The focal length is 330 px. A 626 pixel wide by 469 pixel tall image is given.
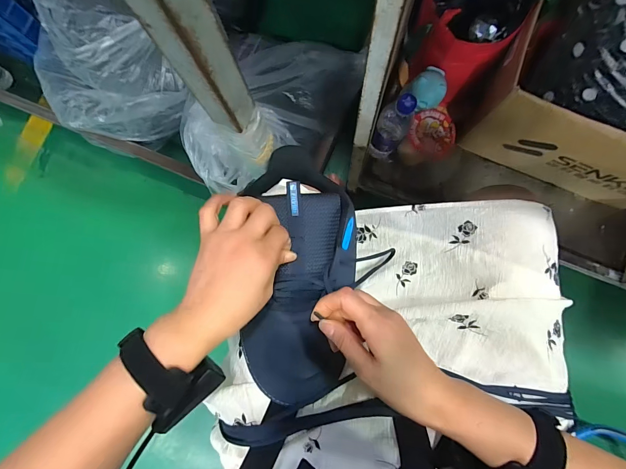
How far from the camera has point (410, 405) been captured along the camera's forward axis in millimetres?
256

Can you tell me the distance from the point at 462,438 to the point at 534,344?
0.518 ft

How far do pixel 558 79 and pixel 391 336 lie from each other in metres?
0.574

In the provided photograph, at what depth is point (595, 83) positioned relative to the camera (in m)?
0.507

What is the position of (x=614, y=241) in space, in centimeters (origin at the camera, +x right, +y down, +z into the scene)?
(67.0, 1.6, 73.6)

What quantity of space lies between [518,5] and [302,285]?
54.4 centimetres

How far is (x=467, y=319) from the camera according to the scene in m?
0.372

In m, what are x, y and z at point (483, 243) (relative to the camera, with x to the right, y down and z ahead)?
(0.196, 0.011, 0.380)

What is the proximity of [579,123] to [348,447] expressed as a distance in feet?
1.906

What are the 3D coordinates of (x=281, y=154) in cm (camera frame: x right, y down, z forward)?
(-3.7, -9.3, 38.3)

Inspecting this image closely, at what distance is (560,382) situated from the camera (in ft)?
1.174

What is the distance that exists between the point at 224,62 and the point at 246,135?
0.088m

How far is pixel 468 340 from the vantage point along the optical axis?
0.370m

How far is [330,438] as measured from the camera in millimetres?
337

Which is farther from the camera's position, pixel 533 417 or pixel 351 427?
pixel 351 427

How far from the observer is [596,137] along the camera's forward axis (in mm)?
525

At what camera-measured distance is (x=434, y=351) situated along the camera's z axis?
1.269 feet

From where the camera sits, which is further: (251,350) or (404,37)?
(404,37)

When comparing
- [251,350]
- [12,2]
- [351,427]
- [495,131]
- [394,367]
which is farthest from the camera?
[12,2]

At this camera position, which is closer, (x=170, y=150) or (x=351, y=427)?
(x=351, y=427)

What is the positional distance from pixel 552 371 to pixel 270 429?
309mm

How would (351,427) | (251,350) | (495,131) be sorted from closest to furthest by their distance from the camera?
(351,427) < (251,350) < (495,131)

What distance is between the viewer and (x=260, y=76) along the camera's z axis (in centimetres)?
73.7
